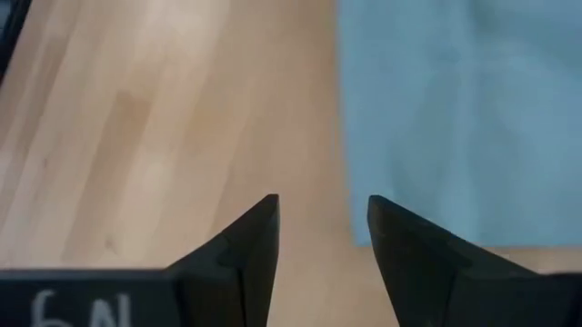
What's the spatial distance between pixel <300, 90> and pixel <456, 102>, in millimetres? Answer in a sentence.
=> From pixel <300, 90> to pixel <456, 102> it is 98mm.
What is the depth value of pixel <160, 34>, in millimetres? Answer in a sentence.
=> The distance from the camera to pixel <160, 34> is 259mm.
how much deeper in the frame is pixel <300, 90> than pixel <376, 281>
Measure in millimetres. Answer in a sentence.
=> Measured from the camera, pixel <300, 90> sits behind pixel <376, 281> by 33mm.
